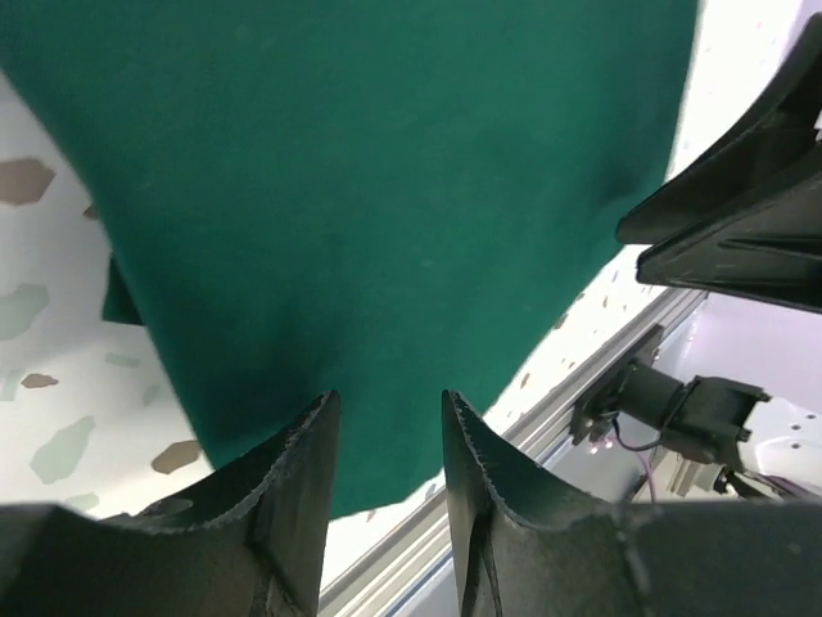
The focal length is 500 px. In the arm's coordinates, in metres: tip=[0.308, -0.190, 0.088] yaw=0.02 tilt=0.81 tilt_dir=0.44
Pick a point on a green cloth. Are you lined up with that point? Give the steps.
Green cloth: at (357, 198)
Going straight down, the gripper lands at: (336, 355)
Error right in the picture ~ 0.013 m
Error up in the picture ~ 0.050 m
Picture right, in the arm's axes = (cos(yaw), sin(yaw)) = (cos(0.02), sin(0.02)) = (1.000, 0.020)
Picture up, in the arm's axes = (-sin(yaw), cos(yaw)) = (-0.020, 1.000)
Move = error right * picture right + error up * picture up = 0.013 * (1.000, 0.020) + 0.050 * (-0.020, 1.000) = (0.012, 0.050) m
Goal = tip + move = (0.308, -0.190) + (0.012, 0.050) = (0.320, -0.140) m
Distance to move = sqrt(0.012**2 + 0.050**2) = 0.051 m
Lined up (within 0.02 m)? 0.051 >= 0.02, so no
